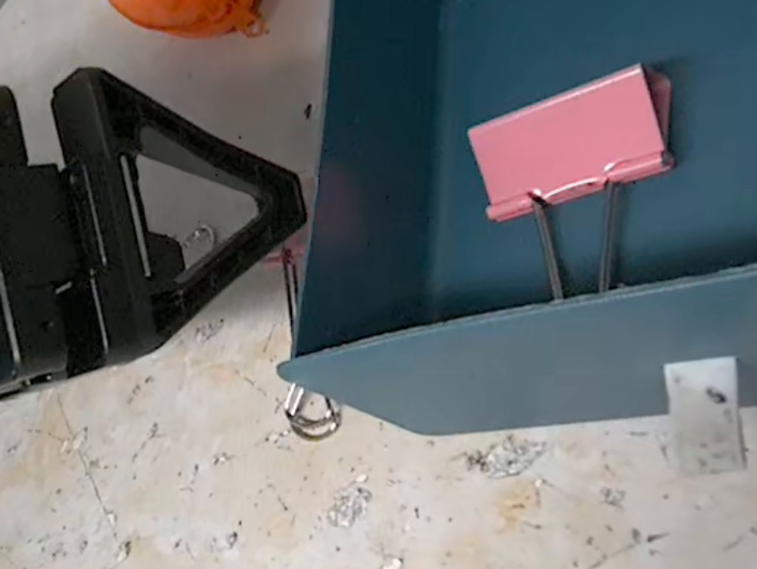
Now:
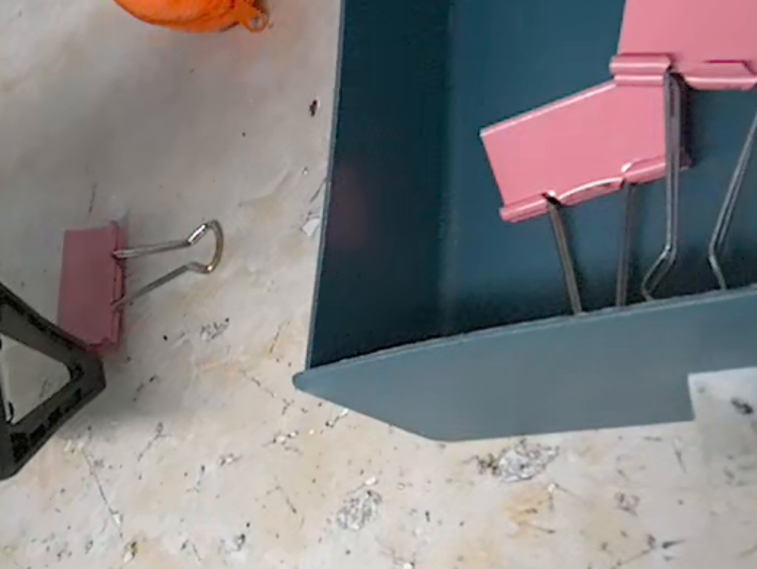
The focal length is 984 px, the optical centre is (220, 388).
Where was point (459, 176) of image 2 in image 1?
[448, 173]
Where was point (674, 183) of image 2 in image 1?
[656, 183]
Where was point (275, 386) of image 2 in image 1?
[268, 385]
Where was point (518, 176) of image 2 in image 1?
[504, 174]
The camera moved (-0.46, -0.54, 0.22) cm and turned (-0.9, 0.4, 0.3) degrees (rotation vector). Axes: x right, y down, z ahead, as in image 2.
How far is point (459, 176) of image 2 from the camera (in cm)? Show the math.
Match in image 1: (448, 173)
Lens distortion: small, but non-square pixels can throw off triangulation
Depth ≈ 29.2 cm
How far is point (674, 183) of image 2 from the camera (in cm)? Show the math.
Match in image 1: (656, 183)
Lens distortion: small, but non-square pixels can throw off triangulation
Depth ≈ 23.9 cm
